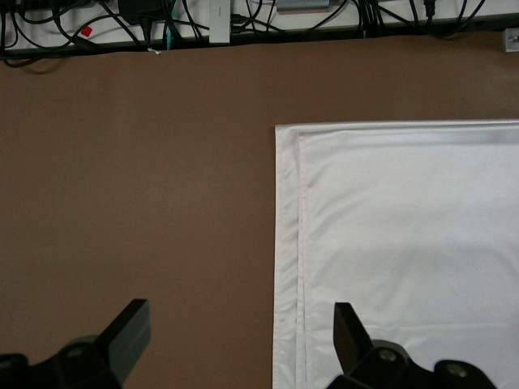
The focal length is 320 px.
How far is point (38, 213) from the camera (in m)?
0.60
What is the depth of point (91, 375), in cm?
8.8
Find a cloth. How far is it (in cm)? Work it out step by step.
Position in the image: (397, 214)
Endpoints: (395, 122), (395, 342)
Apparent size = 342 - 122 = 220 px
True size ~ 39.0 cm
Distance = focal length * true size / apparent size = 320 * 39.0 / 220 = 56.7 cm
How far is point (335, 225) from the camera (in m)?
0.56
